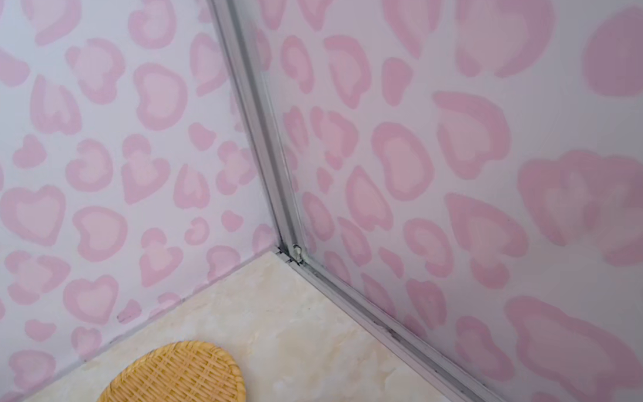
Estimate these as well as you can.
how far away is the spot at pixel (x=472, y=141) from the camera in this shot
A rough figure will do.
32 cm
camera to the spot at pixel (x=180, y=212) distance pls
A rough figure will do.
52 cm
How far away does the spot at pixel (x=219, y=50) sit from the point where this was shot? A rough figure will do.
50 cm
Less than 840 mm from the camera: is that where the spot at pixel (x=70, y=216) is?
yes
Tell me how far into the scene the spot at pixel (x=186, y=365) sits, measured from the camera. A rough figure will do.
40 cm
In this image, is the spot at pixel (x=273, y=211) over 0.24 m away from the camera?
yes
